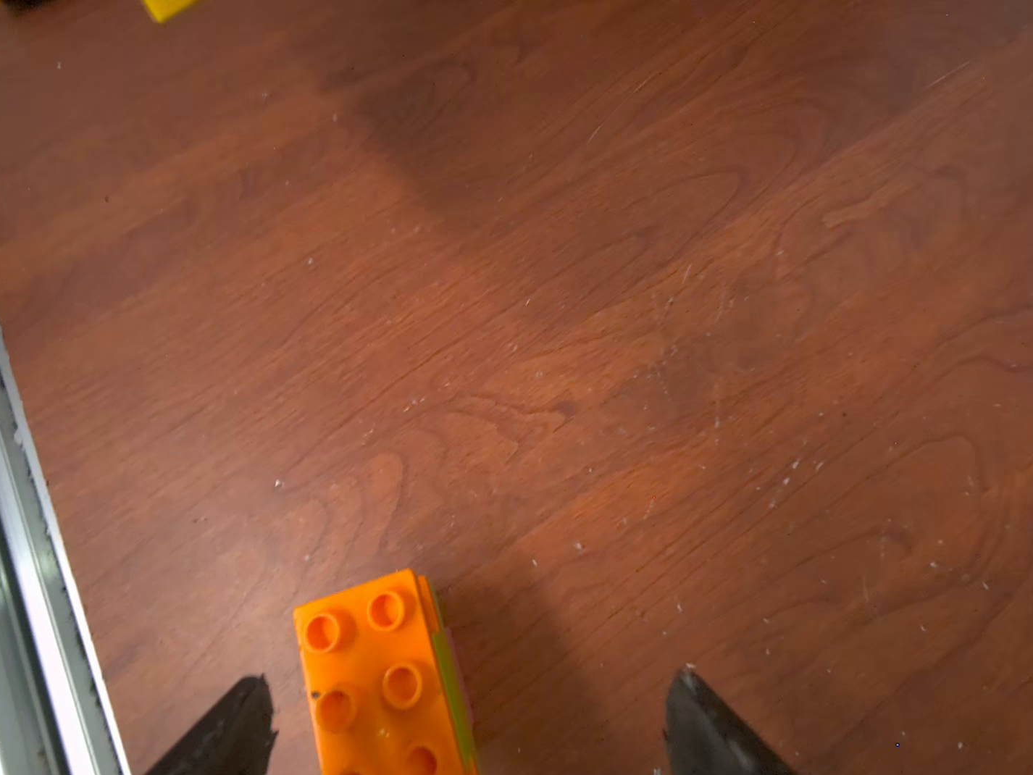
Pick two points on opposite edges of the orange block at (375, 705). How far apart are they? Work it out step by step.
Actual span ≈ 3.0 cm
Opposite edges: (312, 717), (444, 692)
Apparent span = sqrt((444 - 312)^2 + (717 - 692)^2) = 134 px
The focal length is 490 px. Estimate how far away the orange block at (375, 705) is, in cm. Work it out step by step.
Depth = focal length * actual span / apparent span = 490 * 3.0 / 134 = 11.0 cm
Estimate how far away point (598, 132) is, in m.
0.24
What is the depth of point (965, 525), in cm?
18.0
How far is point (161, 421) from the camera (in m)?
0.20
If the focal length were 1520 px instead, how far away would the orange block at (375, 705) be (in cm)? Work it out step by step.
Depth = focal length * actual span / apparent span = 1520 * 3.0 / 134 = 34.0 cm
